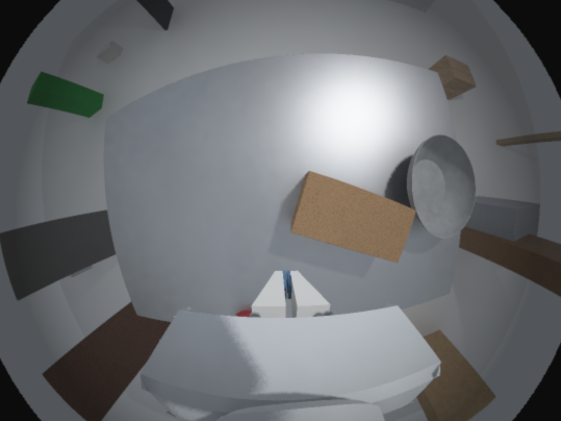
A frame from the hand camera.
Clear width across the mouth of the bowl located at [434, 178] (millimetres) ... 226
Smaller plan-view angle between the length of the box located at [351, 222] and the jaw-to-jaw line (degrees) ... 16
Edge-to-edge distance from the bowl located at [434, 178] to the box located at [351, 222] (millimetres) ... 8
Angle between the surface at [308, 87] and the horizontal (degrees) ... 0
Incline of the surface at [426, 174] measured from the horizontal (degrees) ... 0
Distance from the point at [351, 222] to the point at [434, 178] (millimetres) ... 302
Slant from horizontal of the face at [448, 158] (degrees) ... 54
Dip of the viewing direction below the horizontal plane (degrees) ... 83
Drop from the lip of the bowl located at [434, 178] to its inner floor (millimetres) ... 79
